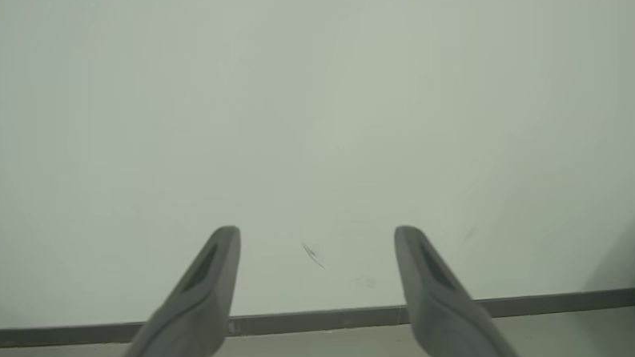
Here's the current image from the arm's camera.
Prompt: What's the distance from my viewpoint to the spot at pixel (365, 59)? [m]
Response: 0.458 meters.

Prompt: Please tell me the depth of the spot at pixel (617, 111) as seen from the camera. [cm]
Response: 49.6 centimeters.

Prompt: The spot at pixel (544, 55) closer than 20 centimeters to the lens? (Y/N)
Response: N.

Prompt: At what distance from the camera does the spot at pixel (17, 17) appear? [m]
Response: 0.421 meters.

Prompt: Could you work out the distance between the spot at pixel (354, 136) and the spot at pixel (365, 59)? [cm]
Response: 9.8 centimeters.

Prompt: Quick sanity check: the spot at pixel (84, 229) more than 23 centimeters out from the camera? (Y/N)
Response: Y.

